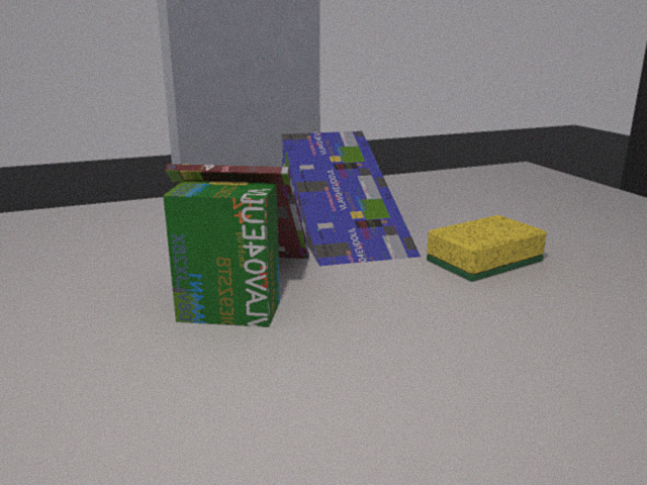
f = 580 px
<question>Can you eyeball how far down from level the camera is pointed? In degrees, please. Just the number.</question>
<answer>20</answer>
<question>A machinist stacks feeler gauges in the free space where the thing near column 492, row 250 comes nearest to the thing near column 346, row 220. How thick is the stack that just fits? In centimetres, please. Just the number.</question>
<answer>0.8</answer>
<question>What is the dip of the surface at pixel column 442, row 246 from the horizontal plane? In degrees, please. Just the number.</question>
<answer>90</answer>
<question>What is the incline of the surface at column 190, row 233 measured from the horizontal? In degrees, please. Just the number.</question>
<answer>90</answer>
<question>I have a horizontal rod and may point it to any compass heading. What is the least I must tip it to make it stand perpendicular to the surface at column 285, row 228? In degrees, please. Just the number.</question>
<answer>44</answer>
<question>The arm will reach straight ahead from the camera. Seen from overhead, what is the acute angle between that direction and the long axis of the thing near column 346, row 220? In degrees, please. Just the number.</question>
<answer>13</answer>
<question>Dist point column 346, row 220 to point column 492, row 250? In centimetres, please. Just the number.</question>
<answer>13.9</answer>
